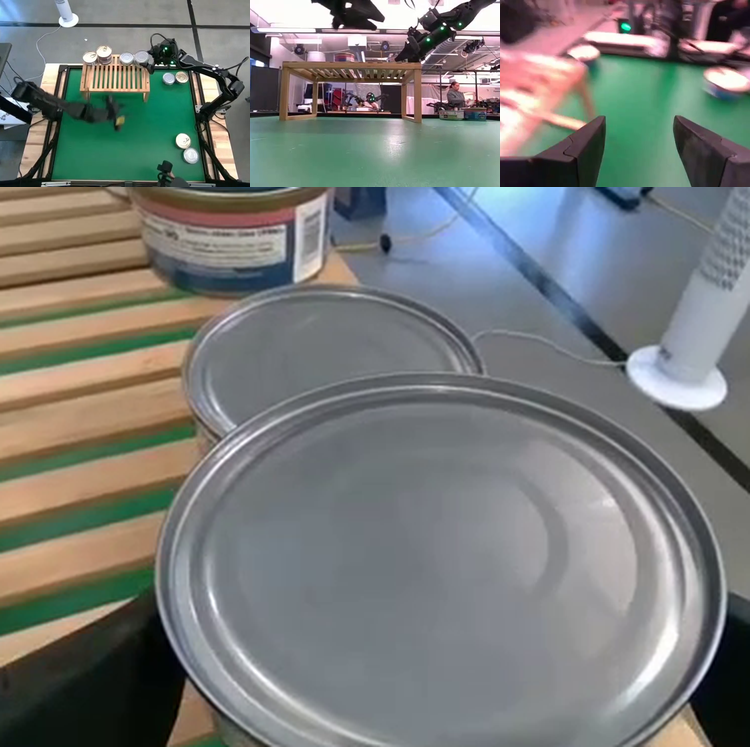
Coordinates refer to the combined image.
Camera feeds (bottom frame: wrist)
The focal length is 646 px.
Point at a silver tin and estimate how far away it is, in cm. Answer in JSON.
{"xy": [446, 579], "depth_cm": 9.1}
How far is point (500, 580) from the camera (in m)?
0.090
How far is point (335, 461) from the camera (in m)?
0.107
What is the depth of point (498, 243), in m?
2.490
